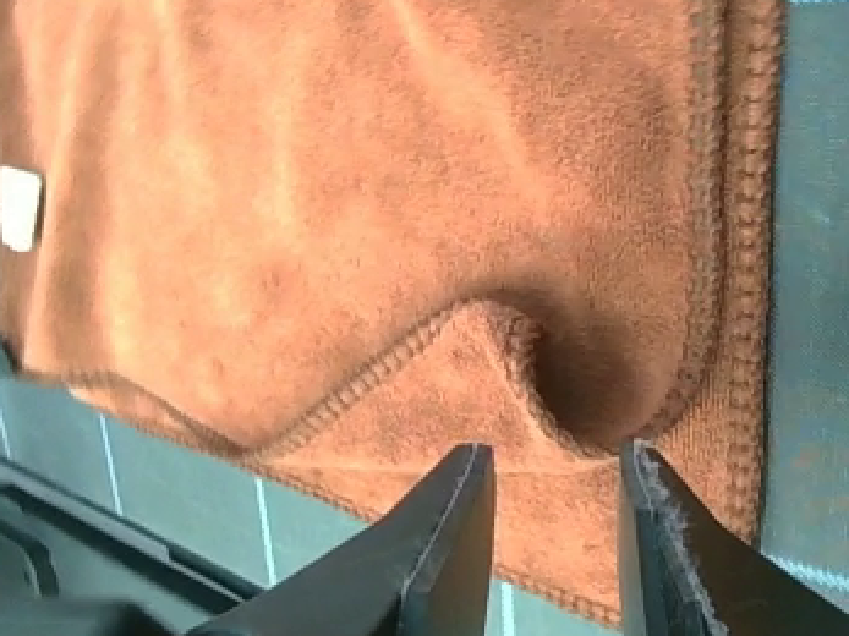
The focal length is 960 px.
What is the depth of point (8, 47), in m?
0.327
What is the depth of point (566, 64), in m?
0.183
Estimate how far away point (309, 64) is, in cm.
23.1
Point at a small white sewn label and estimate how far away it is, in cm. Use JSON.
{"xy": [18, 189], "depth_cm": 33.6}
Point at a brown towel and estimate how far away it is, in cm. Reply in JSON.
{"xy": [378, 62], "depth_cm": 21.7}
